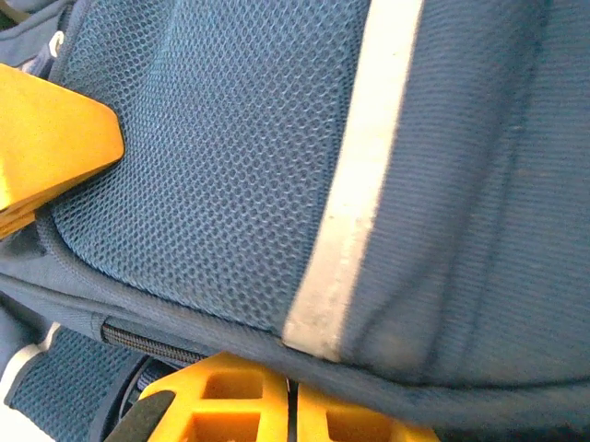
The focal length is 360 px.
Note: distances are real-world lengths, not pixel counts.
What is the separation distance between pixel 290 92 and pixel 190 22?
3.9 cm

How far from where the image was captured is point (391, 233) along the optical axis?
6.1 cm

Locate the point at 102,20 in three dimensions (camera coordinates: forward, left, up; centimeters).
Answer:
(10.9, 5.8, 6.0)

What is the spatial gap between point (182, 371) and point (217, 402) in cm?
1.3

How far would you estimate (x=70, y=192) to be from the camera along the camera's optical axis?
9.8 cm

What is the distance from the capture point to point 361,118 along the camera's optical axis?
68 mm

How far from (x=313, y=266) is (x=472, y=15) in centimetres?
5.1

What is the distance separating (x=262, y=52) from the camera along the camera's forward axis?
81 mm

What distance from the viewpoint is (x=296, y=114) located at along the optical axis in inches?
2.98

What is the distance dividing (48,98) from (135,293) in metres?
0.053

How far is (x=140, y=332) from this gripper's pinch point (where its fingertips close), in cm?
4.2

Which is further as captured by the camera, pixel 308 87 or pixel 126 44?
pixel 126 44

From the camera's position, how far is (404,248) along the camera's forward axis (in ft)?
0.197

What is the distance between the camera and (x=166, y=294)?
3.07 inches

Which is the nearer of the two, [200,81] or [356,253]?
[356,253]

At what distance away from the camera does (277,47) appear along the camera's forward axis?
8.0cm

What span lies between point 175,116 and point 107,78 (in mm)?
33

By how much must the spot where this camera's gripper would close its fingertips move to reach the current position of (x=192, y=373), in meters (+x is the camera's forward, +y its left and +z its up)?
(-0.024, 0.020, 0.004)

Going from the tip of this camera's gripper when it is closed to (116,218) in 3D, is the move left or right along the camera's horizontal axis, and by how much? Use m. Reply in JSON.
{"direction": "left", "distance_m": 0.045}

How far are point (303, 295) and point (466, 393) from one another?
1.17 inches

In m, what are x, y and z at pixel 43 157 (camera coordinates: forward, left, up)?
(0.085, 0.059, 0.014)

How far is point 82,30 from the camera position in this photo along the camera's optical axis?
111 millimetres

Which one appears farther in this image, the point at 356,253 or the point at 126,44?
the point at 126,44

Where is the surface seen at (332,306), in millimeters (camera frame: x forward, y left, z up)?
(62, -7, -15)
